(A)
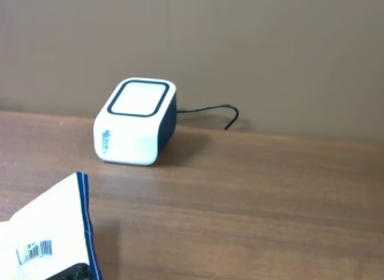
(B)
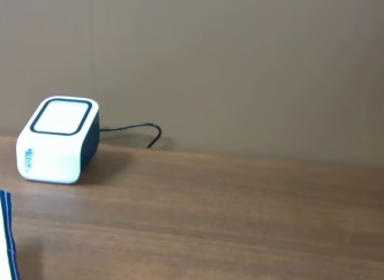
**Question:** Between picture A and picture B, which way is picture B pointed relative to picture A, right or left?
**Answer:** right

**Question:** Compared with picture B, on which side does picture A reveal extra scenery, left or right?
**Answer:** left

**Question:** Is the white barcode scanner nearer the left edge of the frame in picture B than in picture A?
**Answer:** yes

